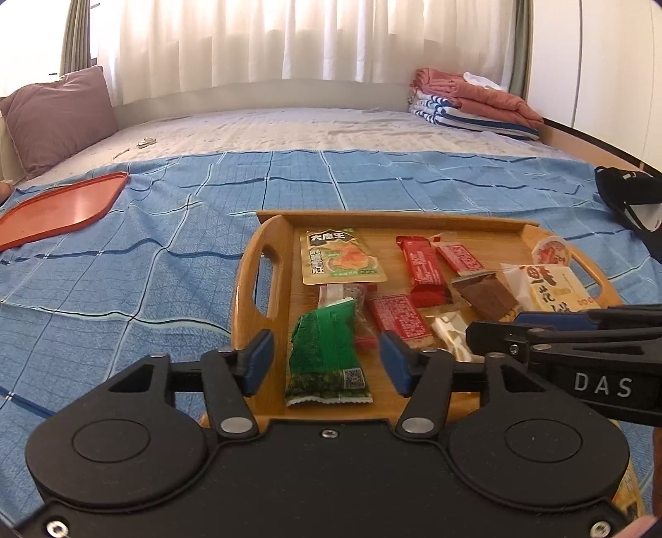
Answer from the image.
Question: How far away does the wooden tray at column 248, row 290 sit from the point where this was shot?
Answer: About 208 mm.

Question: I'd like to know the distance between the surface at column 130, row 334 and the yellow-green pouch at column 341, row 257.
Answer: About 193 mm.

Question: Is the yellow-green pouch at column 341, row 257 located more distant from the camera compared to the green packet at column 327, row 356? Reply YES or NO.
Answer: YES.

